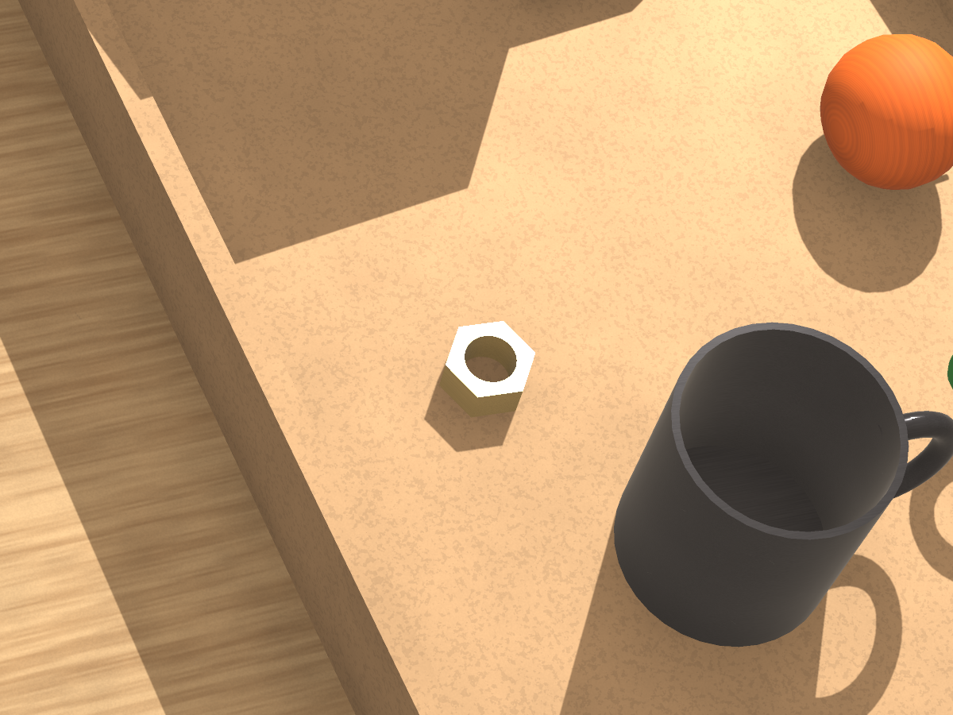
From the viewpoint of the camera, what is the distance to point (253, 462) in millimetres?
908

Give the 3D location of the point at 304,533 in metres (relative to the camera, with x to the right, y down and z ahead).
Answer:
(-0.062, 0.064, 0.874)

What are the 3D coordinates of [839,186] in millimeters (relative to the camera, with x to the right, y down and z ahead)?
(156, -74, 1040)

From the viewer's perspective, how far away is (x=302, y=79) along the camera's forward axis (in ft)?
3.353

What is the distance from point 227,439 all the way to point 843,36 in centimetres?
34.7

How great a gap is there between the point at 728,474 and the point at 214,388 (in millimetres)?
206

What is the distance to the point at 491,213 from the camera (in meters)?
1.004

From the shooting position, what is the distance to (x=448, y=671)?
0.901 metres

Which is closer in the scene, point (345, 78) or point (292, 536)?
point (292, 536)

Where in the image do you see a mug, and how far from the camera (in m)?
(775, 465), 0.962 m

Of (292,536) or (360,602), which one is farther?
(292,536)

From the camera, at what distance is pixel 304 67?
1025 millimetres

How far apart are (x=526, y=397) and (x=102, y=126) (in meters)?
0.200

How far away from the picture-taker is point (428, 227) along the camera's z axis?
3.267ft

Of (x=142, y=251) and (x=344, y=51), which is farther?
(x=344, y=51)

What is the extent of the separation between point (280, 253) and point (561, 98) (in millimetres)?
149

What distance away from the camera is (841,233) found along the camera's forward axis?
1028 millimetres

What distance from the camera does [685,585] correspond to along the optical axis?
894mm
